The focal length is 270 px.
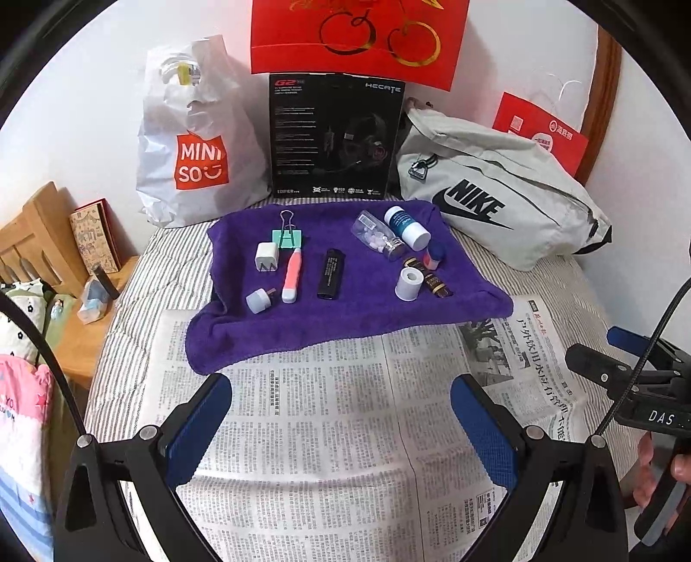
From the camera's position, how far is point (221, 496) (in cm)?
16.4

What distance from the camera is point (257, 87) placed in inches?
12.19

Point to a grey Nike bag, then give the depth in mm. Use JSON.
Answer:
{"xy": [496, 199], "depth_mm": 340}

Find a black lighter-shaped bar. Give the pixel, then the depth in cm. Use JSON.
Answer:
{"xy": [331, 273], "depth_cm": 32.2}

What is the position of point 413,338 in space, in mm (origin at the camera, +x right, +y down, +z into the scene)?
(82, 43, 289)

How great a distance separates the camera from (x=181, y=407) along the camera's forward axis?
2.98 inches

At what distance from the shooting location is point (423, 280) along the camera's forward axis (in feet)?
1.089

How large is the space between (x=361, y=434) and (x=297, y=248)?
0.242 metres

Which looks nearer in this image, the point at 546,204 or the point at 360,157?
the point at 546,204

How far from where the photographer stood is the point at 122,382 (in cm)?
21.9

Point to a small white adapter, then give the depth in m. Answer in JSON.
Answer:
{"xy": [257, 300], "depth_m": 0.278}

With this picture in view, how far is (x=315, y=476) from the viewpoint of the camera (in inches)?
7.44

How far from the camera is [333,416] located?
23.0 cm

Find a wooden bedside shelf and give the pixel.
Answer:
(72, 344)

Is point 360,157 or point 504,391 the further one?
point 360,157

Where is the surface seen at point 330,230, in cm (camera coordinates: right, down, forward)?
(-1.7, -10.5, 39.0)

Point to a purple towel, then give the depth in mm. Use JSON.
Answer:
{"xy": [345, 320], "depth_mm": 262}

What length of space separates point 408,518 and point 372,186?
1.589ft

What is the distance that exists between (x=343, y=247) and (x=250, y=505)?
0.328 meters

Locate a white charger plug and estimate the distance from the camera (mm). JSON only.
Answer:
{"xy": [264, 255], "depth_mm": 314}

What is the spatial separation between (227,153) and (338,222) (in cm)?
19.8

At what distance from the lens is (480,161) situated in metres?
0.351

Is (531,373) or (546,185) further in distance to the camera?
(546,185)
